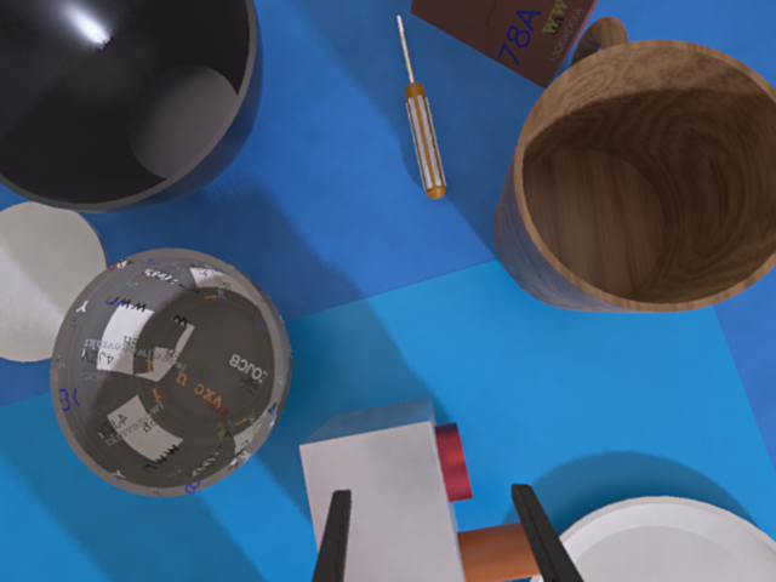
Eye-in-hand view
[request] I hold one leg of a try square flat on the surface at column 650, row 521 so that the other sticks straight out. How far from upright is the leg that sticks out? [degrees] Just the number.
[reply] 14
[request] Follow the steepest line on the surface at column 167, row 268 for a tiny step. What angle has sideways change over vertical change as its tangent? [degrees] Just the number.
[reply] 12
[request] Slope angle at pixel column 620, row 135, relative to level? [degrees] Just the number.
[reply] 87
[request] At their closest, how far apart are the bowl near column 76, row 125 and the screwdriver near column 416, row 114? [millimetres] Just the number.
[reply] 77
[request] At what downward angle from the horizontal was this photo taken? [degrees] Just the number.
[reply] 82
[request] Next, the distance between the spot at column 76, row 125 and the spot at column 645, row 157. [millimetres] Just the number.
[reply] 307
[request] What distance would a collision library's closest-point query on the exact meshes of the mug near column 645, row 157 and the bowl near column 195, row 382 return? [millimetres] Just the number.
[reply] 108
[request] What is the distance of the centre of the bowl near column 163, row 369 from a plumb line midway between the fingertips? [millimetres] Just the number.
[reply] 121
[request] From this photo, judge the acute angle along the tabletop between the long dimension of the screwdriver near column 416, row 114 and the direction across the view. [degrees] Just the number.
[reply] 79
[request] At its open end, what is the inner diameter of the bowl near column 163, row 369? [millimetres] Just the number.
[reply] 101
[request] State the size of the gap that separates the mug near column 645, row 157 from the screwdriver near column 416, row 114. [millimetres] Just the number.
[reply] 29
